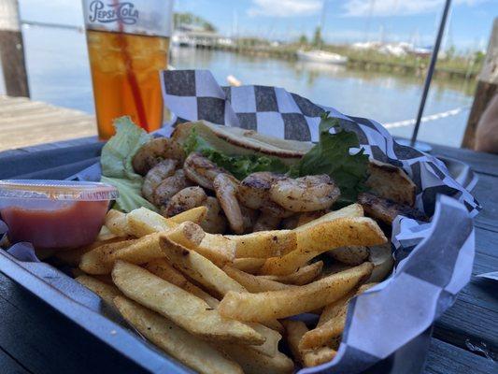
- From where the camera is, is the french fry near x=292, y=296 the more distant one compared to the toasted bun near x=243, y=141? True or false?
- False.
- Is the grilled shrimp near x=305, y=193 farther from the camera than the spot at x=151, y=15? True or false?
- False.
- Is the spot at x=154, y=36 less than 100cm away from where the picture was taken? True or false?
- True.
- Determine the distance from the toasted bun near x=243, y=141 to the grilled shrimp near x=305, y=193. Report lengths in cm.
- Around 12.0cm, point to point.
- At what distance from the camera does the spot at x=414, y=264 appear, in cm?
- It's 29.8cm away.
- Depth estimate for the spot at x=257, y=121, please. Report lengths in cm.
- Depth: 57.3cm.
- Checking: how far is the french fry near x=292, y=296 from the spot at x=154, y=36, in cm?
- ~36.8cm
